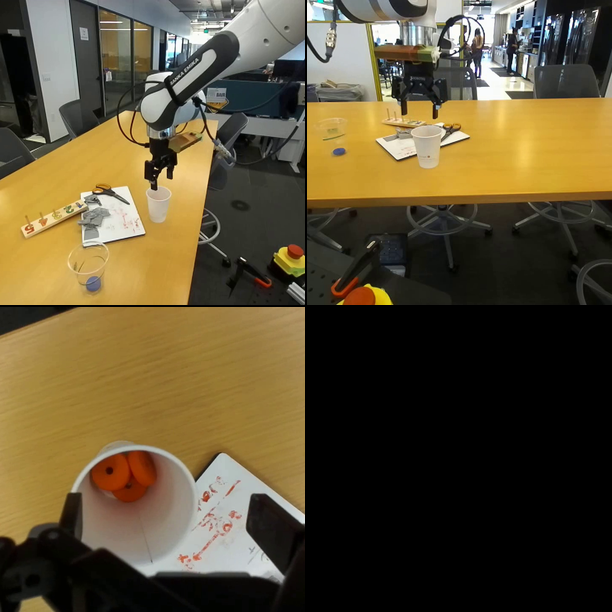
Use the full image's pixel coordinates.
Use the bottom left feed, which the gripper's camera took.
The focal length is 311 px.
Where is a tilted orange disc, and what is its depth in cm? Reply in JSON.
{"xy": [143, 468], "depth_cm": 29.9}
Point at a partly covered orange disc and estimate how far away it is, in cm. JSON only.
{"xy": [129, 493], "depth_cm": 31.2}
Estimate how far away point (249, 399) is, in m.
0.303
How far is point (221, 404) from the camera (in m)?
0.304
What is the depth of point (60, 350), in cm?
29.0
